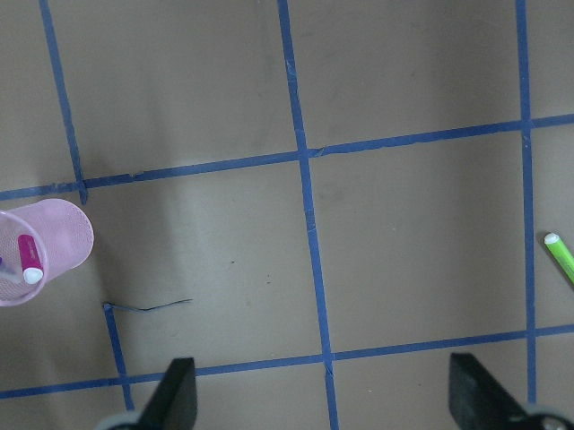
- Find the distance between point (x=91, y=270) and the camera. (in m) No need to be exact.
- 0.48 m
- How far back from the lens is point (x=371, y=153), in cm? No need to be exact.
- 45 cm
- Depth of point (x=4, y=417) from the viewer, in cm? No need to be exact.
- 51 cm
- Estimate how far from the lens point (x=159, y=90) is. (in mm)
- 438 mm
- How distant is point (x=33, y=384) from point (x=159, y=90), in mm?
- 386 mm
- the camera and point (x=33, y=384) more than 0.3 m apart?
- yes
